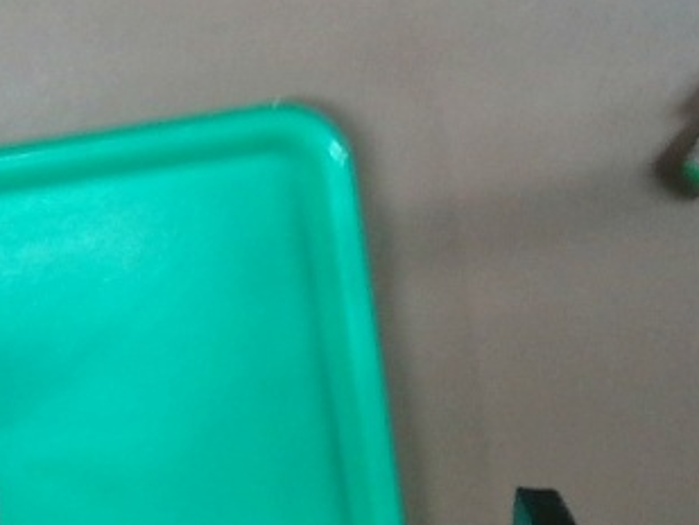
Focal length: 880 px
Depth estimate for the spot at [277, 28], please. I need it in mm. About 350 mm
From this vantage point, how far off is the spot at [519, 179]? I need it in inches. About 14.6 in
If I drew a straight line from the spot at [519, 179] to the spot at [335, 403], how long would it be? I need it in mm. About 124 mm
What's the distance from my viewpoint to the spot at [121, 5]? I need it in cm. About 34.4 cm
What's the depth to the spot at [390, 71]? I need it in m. About 0.358 m
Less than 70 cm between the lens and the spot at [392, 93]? Yes
